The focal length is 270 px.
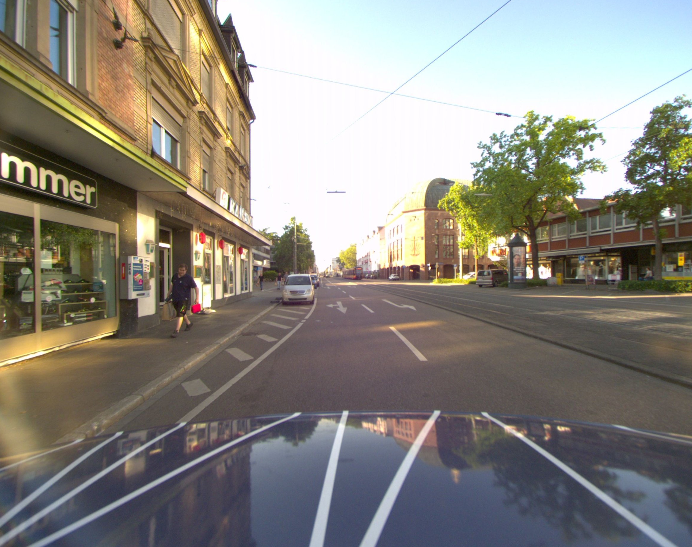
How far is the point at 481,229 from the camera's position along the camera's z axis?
38199mm

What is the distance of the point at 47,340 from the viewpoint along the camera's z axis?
4.76 m

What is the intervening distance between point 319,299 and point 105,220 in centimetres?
1301

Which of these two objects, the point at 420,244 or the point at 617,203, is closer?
the point at 617,203

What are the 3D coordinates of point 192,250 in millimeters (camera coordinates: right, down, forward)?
(-5789, -866, 10216)

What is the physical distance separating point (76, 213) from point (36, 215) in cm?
62

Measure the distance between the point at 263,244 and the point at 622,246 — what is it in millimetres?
32296

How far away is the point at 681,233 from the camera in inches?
836

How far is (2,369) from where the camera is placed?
4.03 m

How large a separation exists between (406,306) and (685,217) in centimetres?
2560

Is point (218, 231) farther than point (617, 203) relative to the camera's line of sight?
No

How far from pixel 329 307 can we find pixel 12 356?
10.2 meters

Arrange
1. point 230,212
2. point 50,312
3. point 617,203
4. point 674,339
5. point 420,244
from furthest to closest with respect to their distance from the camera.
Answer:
point 420,244
point 617,203
point 230,212
point 674,339
point 50,312

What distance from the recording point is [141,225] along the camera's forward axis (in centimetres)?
731

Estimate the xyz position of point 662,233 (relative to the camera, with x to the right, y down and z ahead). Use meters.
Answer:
(22.68, -2.81, 19.33)

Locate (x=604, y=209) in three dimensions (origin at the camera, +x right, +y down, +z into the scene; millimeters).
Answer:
(21520, -5334, 22506)

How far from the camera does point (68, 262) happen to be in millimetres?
6133

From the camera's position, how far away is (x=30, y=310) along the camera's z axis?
444cm

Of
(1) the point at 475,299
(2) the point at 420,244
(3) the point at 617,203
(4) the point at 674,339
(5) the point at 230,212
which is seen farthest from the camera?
(2) the point at 420,244

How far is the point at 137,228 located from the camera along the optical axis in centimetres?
721

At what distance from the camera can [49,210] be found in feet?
15.8

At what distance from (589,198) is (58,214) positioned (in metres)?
110

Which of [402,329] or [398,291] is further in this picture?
[398,291]
